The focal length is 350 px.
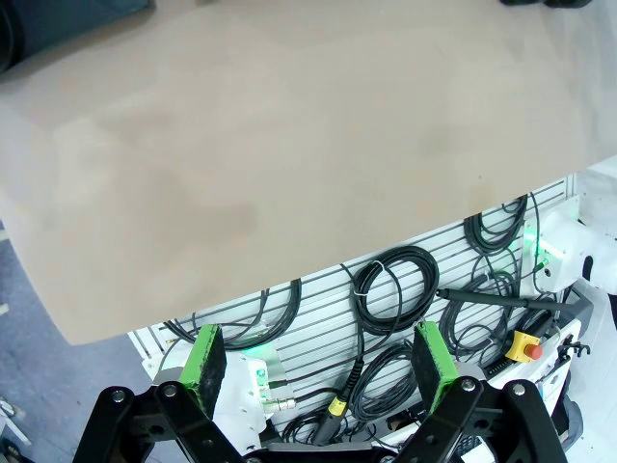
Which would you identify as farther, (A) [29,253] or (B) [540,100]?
(B) [540,100]

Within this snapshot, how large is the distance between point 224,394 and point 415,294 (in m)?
0.400

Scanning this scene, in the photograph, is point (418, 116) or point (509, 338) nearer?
point (418, 116)

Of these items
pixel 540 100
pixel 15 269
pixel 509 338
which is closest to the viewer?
pixel 540 100

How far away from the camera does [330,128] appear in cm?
36.3

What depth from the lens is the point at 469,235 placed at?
2.102 feet

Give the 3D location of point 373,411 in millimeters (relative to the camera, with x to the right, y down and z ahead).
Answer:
(150, 404, 722)

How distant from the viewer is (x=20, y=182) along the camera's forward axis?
29.0 cm

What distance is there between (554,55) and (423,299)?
0.513 metres

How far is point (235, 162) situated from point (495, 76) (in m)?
0.358

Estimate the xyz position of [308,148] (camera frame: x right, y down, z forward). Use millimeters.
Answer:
(1, -93, 365)

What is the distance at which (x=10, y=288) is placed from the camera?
1.111m

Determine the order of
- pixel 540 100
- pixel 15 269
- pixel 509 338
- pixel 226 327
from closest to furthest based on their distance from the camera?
pixel 540 100 < pixel 226 327 < pixel 509 338 < pixel 15 269

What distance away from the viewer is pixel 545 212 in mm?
689

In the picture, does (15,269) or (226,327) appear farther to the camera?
(15,269)

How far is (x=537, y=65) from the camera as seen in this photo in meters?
0.399

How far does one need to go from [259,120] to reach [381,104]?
0.450 ft

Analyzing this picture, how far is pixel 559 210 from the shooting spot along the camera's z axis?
2.271 ft

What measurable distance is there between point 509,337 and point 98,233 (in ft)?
3.041

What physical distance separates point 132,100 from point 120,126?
0.029 m

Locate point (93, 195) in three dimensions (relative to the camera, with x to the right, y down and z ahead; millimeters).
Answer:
(-228, -43, 322)

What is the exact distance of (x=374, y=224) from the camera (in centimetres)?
41.7

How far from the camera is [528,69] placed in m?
0.398
